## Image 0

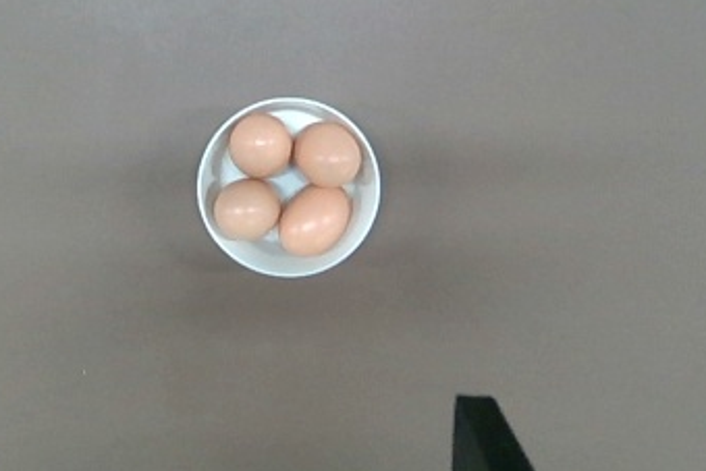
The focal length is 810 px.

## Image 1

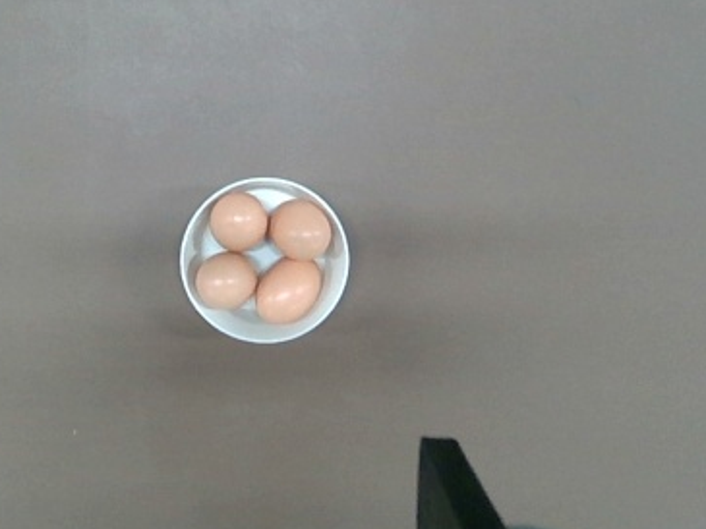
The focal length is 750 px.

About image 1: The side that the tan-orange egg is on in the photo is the left.
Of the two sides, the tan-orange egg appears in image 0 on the left.
